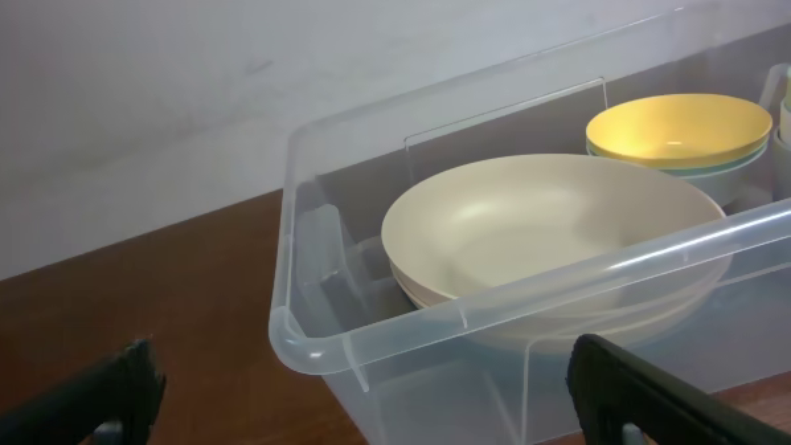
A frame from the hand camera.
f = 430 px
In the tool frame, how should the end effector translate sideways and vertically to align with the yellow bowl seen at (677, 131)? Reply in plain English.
Shift 0.274 m to the right and 0.034 m down.

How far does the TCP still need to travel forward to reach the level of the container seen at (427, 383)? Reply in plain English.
About 0.061 m along the axis.

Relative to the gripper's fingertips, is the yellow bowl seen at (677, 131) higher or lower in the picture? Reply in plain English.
In the picture, the yellow bowl seen at (677, 131) appears higher than the gripper's fingertips.

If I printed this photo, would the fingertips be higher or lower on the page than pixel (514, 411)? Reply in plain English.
In the photo, the fingertips appear higher than pixel (514, 411).

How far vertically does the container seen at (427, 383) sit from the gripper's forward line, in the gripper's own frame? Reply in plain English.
0.075 m down relative to the gripper axis.

